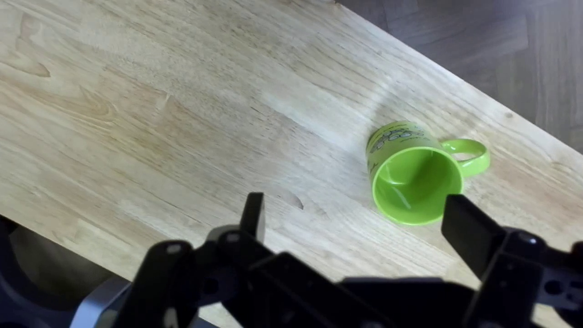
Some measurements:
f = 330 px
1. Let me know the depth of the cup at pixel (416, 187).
approximately 398 mm
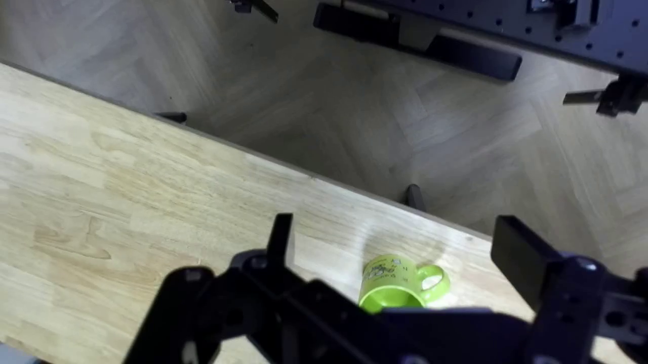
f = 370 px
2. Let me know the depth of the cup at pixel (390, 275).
approximately 465 mm
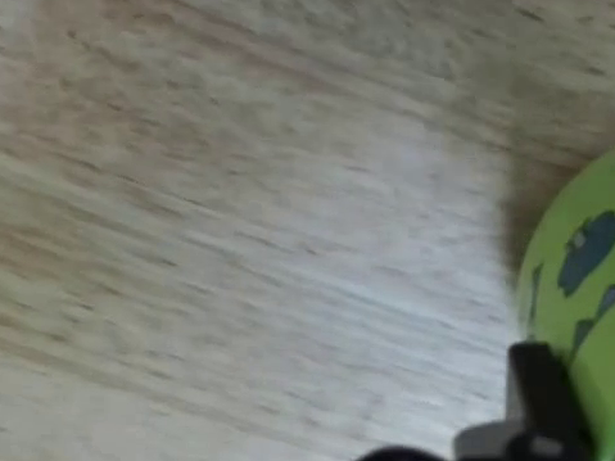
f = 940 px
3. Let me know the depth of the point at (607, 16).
approximately 214 mm
